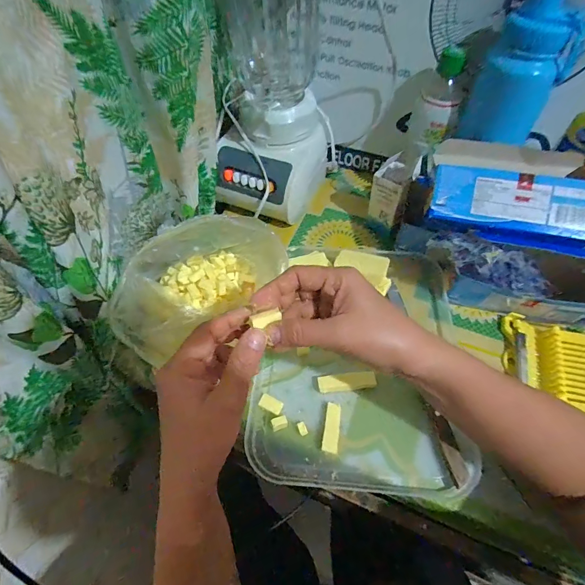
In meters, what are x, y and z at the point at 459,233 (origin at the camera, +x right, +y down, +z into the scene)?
(0.200, -0.071, 0.426)

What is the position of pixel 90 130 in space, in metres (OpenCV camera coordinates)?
(-0.168, -0.135, 0.297)

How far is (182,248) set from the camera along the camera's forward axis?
1.330ft

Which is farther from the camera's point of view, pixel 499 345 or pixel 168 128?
pixel 499 345

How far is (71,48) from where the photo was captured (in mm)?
256

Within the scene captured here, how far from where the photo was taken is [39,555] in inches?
17.39

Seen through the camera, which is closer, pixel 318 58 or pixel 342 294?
pixel 342 294

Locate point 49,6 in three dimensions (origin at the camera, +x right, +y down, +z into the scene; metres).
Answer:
(-0.160, -0.187, 0.235)

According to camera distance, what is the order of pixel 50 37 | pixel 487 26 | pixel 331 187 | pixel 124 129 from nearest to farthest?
1. pixel 50 37
2. pixel 124 129
3. pixel 487 26
4. pixel 331 187

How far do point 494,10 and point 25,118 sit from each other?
49.9cm

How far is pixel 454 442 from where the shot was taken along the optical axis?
14.61 inches

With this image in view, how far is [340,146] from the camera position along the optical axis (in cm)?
63.1

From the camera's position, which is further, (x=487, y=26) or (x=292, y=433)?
(x=487, y=26)

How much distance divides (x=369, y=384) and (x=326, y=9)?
0.493 m

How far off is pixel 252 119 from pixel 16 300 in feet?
1.218

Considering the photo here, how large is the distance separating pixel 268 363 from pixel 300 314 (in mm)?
152

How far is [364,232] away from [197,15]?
13.81 inches

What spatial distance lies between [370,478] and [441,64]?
0.503 m

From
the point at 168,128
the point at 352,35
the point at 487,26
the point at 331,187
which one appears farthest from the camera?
the point at 331,187

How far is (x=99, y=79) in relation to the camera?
0.278 m

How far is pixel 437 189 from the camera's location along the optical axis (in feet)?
1.341

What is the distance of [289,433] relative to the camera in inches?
15.28

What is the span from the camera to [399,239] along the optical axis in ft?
1.742
